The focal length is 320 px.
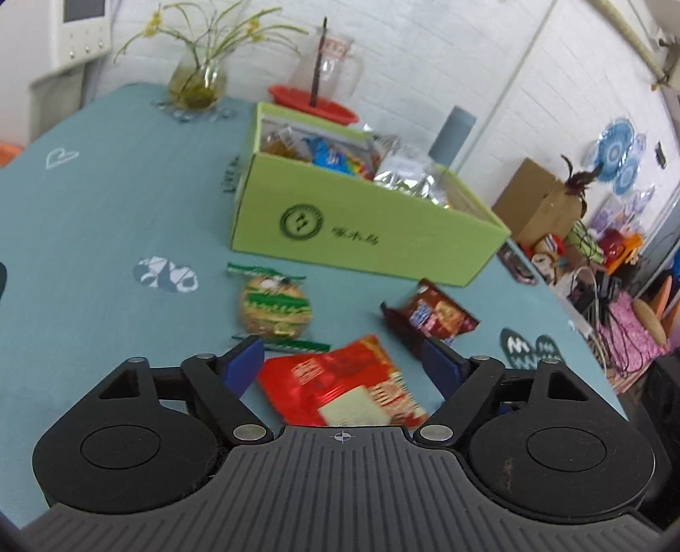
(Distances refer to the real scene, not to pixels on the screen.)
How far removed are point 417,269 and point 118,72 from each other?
73.5 centimetres

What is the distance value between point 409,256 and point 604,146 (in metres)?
1.206

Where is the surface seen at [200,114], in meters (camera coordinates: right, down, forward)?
(-0.255, -0.263, 0.462)

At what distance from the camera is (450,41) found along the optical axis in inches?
23.19

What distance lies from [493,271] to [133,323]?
469mm

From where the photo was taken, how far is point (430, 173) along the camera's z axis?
305 mm

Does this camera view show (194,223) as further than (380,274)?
No

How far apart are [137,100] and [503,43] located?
84.9 centimetres

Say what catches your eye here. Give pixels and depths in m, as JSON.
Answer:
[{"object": "green box", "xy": [366, 229], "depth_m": 0.274}, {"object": "teal desk", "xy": [106, 221], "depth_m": 0.212}]

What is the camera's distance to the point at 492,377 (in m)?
0.084

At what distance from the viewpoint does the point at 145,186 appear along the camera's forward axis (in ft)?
0.877

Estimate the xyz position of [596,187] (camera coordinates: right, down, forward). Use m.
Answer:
(1.071, -0.339, 1.023)

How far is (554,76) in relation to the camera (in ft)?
2.195

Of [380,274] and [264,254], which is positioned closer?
[264,254]

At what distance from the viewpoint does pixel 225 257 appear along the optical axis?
248 mm

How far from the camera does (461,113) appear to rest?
1.967ft

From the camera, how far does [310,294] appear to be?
0.848 feet

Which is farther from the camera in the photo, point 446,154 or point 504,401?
point 446,154
